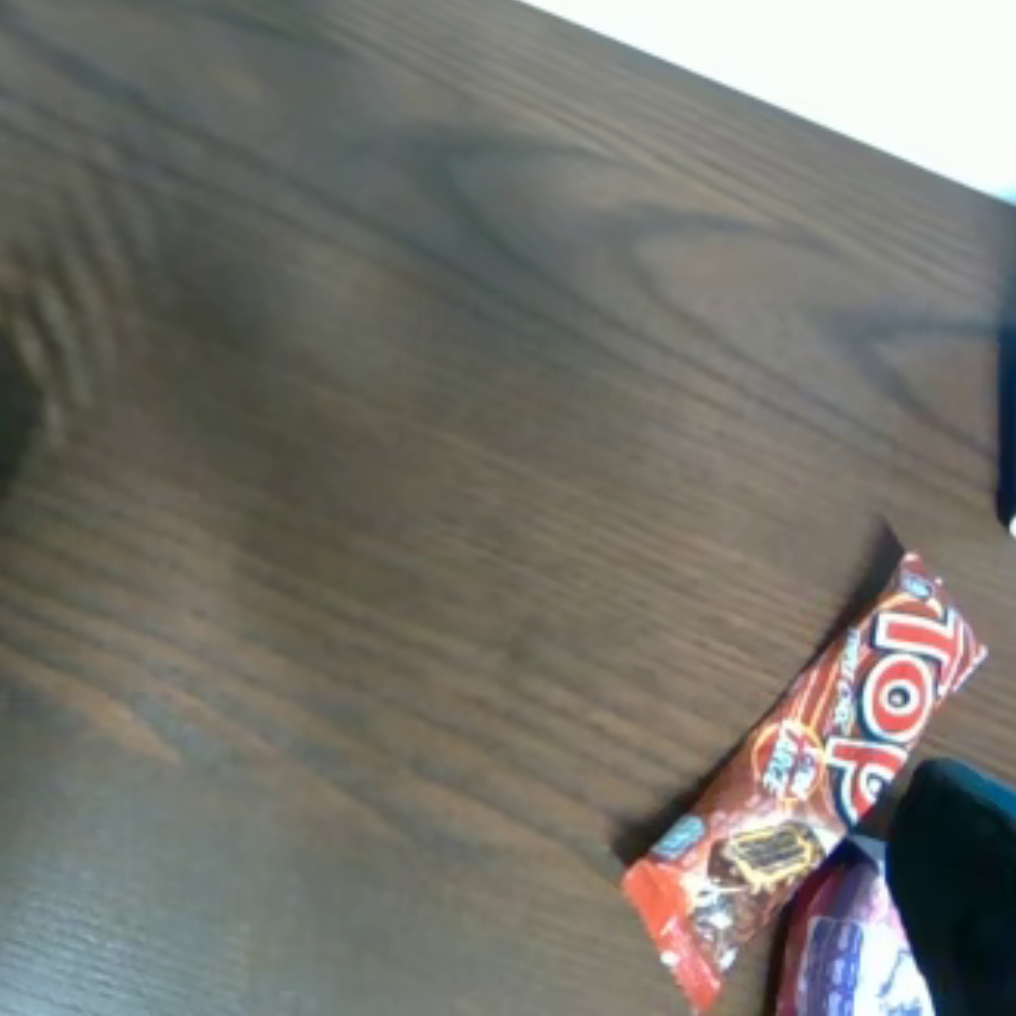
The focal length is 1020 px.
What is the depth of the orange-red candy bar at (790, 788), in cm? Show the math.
Physical size ≈ 16.3 cm
Edge pixels: (660, 948), (946, 598)
Apparent size = √((946 − 660)² + (948 − 598)²) = 452 px
Depth = focal length × physical size / apparent size = 1020 × 16.3 / 452 = 36.8 cm
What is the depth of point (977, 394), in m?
0.437
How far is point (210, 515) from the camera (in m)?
0.349
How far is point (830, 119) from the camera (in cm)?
46.1
